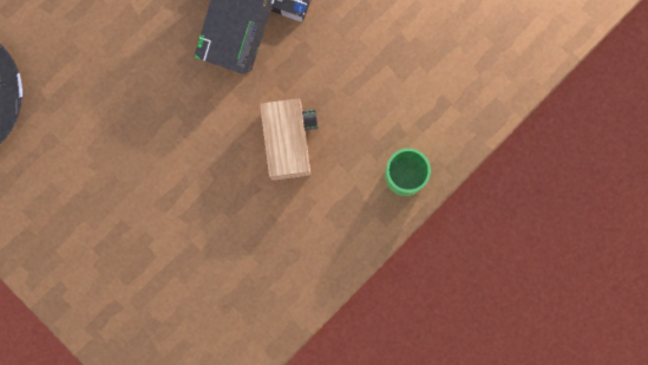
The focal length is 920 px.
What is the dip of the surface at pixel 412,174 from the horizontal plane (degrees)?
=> 0°
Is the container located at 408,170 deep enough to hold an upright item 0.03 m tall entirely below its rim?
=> yes
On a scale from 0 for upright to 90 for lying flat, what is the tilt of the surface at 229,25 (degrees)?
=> 73°
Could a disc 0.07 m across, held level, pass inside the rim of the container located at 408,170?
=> no
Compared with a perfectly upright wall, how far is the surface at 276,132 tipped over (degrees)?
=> 90°
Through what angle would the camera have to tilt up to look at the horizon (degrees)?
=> 85°
